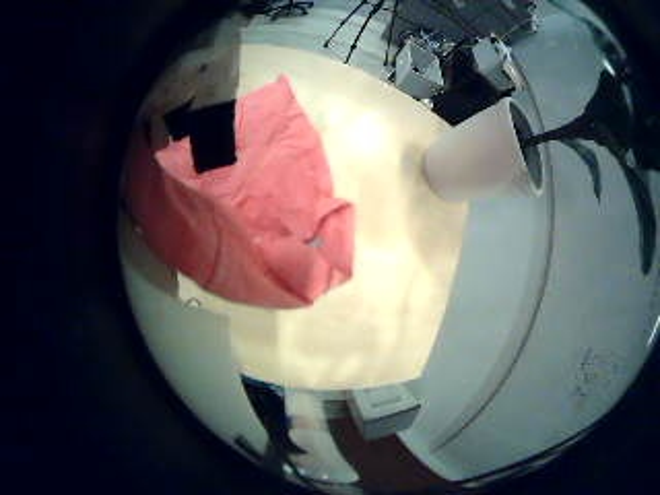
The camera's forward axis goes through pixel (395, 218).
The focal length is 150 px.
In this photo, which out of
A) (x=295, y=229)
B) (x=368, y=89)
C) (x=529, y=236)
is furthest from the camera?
(x=529, y=236)

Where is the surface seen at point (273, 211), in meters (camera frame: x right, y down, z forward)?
(-0.160, -0.009, 0.168)

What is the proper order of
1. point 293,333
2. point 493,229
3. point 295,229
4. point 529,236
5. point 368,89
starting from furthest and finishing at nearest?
point 493,229
point 529,236
point 368,89
point 293,333
point 295,229

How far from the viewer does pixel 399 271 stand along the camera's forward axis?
0.314 m

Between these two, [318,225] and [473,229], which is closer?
[318,225]

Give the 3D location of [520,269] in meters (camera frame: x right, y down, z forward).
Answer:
(0.566, 0.232, 0.562)

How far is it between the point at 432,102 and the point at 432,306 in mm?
1075

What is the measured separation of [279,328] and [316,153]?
1.063 ft

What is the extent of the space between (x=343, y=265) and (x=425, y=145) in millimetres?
321

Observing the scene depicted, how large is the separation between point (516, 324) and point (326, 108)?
994 mm

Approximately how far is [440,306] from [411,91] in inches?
50.89

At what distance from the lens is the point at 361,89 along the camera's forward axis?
0.913 feet

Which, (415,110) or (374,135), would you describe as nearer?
(374,135)

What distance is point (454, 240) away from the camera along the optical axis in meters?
0.390

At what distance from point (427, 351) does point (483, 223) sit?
0.685 meters

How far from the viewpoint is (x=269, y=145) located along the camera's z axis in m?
0.179

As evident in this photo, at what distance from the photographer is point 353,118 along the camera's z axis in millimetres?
272

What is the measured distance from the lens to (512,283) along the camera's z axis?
1.879 ft

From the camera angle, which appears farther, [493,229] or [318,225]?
[493,229]

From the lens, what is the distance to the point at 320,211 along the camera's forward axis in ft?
0.683

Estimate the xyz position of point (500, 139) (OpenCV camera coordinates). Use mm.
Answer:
(151, -115, 183)

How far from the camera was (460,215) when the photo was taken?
0.403 m

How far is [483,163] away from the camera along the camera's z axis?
0.724 feet
